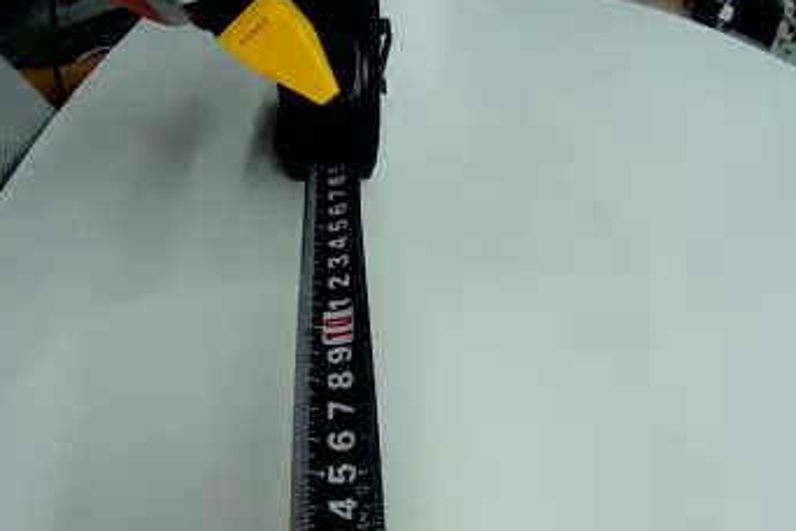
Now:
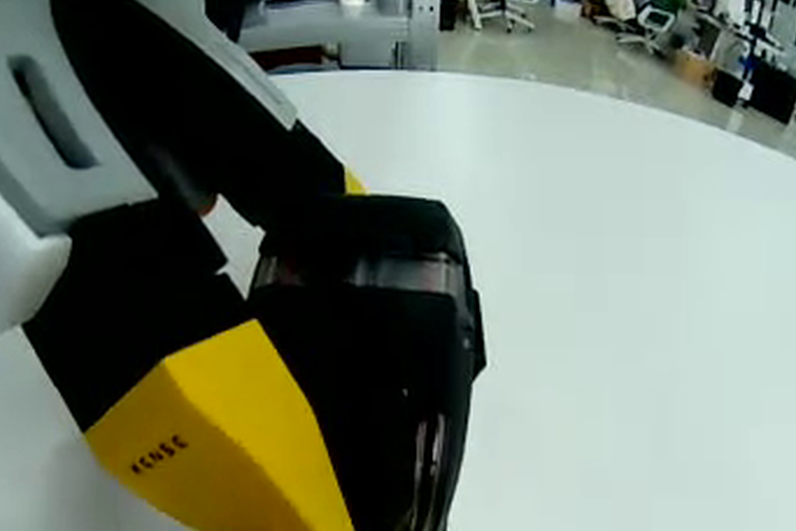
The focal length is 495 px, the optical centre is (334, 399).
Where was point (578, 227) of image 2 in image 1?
[487, 41]
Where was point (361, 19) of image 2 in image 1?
out of view
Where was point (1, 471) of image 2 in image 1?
[91, 179]
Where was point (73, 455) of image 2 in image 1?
[148, 157]
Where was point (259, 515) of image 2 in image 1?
[285, 48]
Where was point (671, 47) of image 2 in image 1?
out of view
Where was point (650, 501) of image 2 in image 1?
[530, 147]
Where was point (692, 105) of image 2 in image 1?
[669, 24]
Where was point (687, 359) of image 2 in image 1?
[563, 98]
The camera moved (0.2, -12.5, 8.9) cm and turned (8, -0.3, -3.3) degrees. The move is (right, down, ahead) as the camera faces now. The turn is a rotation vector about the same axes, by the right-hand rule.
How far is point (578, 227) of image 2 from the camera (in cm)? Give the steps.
In image 1: (487, 41)
Lens distortion: too large to triangulate
Estimated depth ≈ 22.4 cm
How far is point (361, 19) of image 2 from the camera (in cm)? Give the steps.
In image 1: out of view, so can't triangulate
Estimated depth ≈ 70.1 cm
